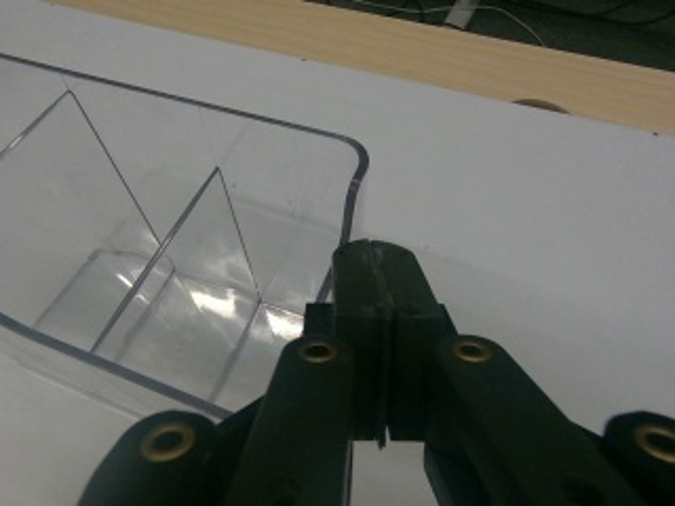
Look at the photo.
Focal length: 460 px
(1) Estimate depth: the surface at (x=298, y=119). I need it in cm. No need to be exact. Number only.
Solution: 25
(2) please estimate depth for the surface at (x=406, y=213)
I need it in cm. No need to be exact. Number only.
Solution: 22
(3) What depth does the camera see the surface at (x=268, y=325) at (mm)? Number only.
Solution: 187
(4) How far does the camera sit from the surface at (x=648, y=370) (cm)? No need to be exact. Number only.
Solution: 17
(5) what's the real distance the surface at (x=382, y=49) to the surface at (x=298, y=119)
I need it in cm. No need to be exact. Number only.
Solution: 11
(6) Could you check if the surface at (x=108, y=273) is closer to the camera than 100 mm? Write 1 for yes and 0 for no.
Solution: 0
